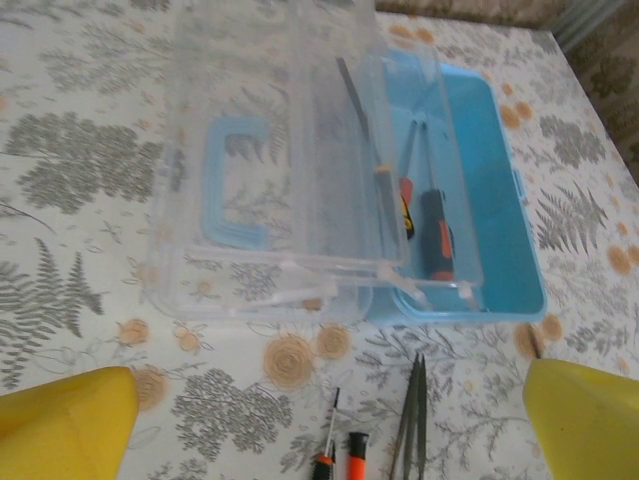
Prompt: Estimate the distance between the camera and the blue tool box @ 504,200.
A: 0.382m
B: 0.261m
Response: A: 0.382m

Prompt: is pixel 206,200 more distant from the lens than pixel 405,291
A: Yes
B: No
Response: A: Yes

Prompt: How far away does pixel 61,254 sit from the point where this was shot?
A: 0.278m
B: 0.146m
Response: A: 0.278m

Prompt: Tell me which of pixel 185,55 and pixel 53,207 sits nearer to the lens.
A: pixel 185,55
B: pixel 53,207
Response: B: pixel 53,207

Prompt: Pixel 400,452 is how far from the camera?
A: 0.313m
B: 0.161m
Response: A: 0.313m

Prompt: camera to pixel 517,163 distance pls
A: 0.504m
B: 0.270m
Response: A: 0.504m

